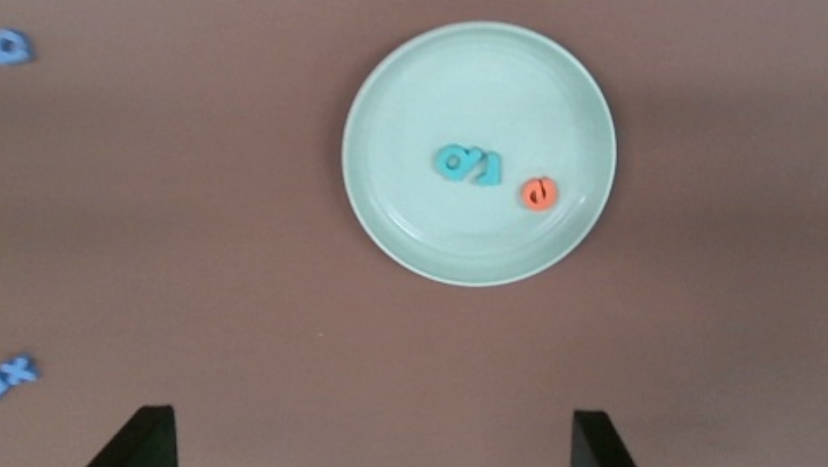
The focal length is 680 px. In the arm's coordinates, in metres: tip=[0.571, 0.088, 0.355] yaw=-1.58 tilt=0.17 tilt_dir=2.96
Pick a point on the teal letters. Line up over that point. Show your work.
Teal letters: at (467, 165)
Going straight down, the gripper lands at: (420, 125)
Offset right in the picture ≈ 0.035 m
Offset up in the picture ≈ -0.030 m
Picture right, in the arm's axes = (cos(yaw), sin(yaw)) = (cos(-1.58), sin(-1.58)) = (-0.009, -1.000)
Picture up, in the arm's axes = (-sin(yaw), cos(yaw)) = (1.000, -0.009)
Move = offset right × picture right + offset up × picture up = 0.035 × (-0.009, -1.000) + (-0.030) × (1.000, -0.009) = (-0.030, -0.035) m
Goal = tip + move = (0.571, 0.088) + (-0.030, -0.035) = (0.541, 0.053) m
Distance to move = √((-0.030)² + (-0.035)²) = 0.046 m
Lined up before the move (within 0.02 m)? 0.046 ≥ 0.02, so no
